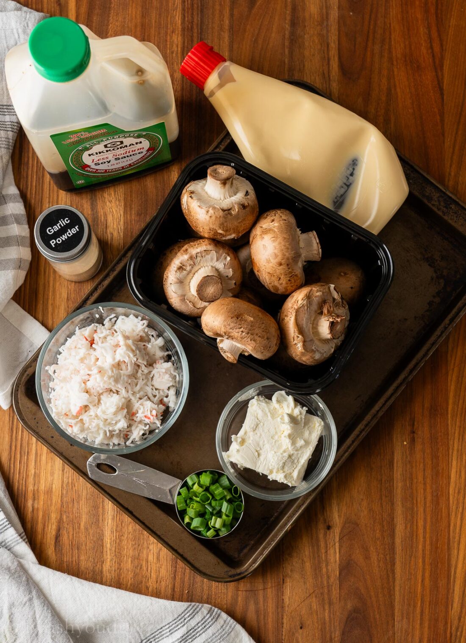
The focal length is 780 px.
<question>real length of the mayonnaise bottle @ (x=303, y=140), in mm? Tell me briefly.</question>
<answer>I make the mayonnaise bottle @ (x=303, y=140) about 206 millimeters.</answer>
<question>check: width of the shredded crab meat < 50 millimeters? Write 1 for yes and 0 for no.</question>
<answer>0</answer>
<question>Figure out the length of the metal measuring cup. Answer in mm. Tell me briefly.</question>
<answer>About 133 millimeters.</answer>
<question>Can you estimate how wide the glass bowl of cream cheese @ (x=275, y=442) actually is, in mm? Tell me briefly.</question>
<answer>It measures about 97 millimeters.</answer>
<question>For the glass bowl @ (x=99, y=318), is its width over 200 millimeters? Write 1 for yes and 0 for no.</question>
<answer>0</answer>
